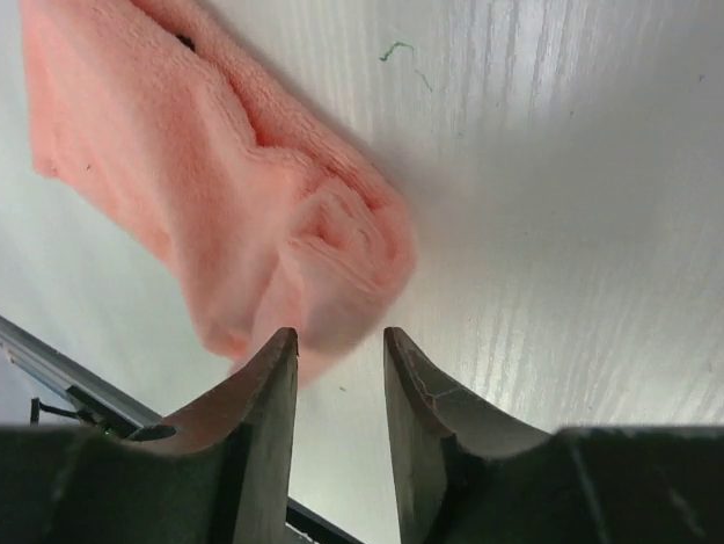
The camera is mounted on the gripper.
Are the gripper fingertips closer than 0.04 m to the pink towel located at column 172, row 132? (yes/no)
no
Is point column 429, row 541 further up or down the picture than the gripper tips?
down
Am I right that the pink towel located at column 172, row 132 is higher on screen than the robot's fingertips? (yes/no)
yes
